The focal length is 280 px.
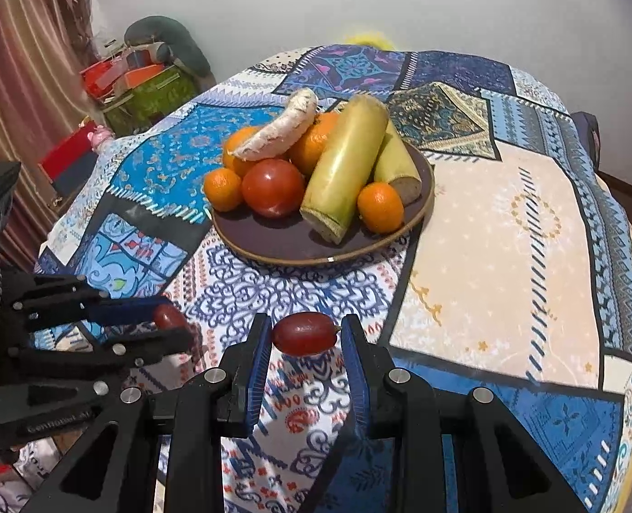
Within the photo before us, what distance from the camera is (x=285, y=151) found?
8.42 inches

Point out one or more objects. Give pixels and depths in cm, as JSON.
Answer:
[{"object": "tomato", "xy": [273, 187], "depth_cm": 19.9}, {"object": "round dark plate", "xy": [294, 250], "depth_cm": 19.7}, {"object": "peeled citrus segment", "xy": [275, 129], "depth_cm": 19.3}]

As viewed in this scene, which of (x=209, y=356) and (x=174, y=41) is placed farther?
(x=174, y=41)

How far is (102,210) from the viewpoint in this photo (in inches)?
11.61

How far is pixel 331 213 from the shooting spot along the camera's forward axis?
0.17m

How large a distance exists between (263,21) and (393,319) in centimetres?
147.7

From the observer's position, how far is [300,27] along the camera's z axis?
0.99 metres

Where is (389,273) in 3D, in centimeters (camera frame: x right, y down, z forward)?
(4.8, 1.1, 18.0)

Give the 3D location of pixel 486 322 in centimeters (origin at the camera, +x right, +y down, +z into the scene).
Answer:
(10.8, 4.1, 15.0)

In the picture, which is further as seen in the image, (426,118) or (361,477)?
(426,118)

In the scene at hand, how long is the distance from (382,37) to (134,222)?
4.118 ft

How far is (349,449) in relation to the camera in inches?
4.57

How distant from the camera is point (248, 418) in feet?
0.22

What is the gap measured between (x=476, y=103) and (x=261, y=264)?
1.260 feet

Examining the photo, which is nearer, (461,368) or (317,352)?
(317,352)

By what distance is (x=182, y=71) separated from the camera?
119.0 cm

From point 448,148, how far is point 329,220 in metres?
0.20

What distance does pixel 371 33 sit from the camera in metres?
0.94
